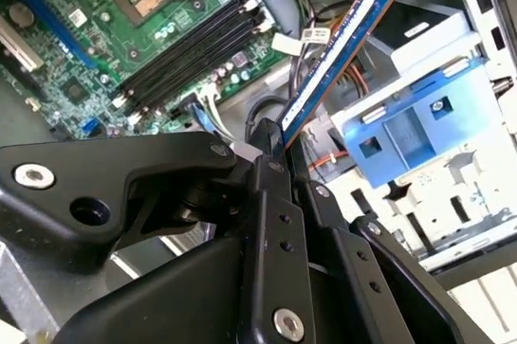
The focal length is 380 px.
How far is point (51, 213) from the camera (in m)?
0.06
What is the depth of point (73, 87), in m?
0.36
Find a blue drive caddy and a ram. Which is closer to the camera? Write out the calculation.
Blue drive caddy: pixel (411, 133), depth ~ 21.8 cm
Ram: pixel (344, 42), depth ~ 13.6 cm
Depths: 13.6 < 21.8
Answer: ram
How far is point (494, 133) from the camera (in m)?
0.22
